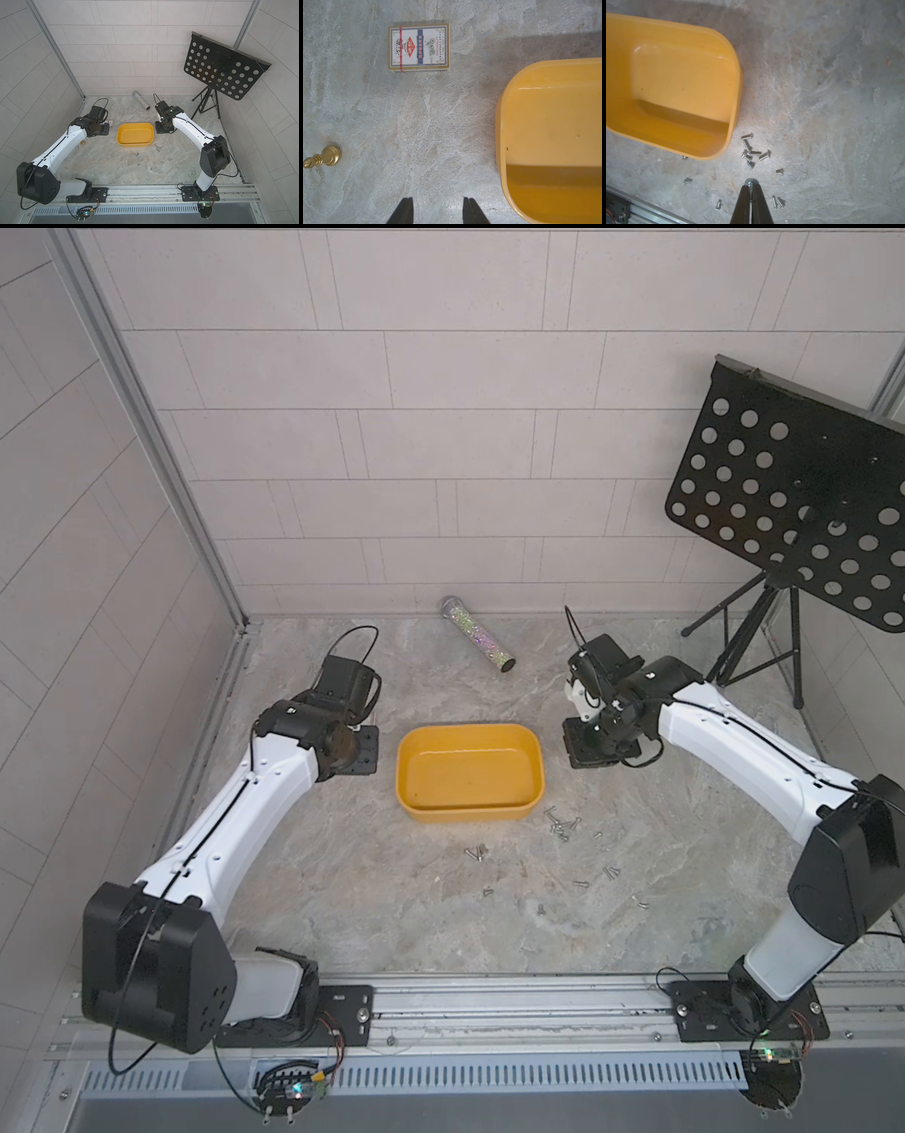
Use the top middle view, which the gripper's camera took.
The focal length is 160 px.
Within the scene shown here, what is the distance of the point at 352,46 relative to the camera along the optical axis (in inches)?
9.38

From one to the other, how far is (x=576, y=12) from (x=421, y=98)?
0.242 metres

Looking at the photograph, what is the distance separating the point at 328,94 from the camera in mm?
238

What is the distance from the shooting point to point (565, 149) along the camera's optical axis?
234 mm

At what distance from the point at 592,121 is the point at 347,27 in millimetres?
377

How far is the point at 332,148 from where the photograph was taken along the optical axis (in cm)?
22.8

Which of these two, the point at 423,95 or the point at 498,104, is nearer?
the point at 498,104

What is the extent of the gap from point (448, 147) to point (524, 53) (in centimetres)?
16.7

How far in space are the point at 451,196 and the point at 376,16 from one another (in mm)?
279

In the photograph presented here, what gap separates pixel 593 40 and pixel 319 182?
1.465 feet

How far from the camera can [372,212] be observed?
0.237 m

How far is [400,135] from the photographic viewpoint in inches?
9.36

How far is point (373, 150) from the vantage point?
0.780 ft

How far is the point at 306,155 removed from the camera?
23.7 cm

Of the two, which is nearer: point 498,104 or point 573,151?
point 498,104

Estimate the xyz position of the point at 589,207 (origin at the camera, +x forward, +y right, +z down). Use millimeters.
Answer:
(202, 159, 104)

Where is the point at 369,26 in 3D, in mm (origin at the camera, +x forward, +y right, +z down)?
(238, -128, -124)

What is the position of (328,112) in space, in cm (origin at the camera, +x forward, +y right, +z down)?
(23.8, -19.7, 0.0)

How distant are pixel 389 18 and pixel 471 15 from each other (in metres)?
0.123

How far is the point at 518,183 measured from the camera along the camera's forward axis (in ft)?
0.762
